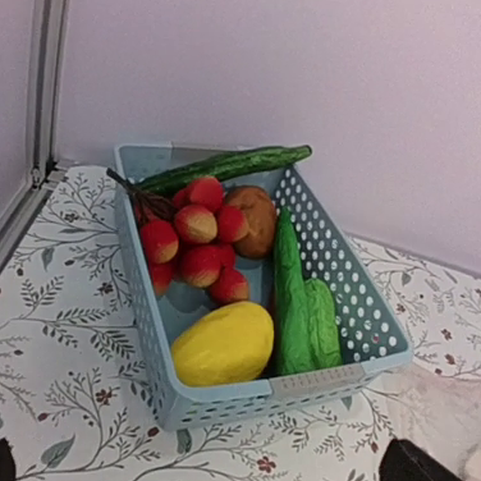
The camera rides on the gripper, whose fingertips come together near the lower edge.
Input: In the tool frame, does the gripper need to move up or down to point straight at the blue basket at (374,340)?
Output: down
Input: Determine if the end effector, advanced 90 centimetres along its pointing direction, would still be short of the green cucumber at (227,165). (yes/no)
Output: no
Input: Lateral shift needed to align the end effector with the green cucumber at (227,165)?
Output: 3.2 centimetres to the right
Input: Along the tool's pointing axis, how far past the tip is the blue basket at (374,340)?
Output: 23.0 centimetres
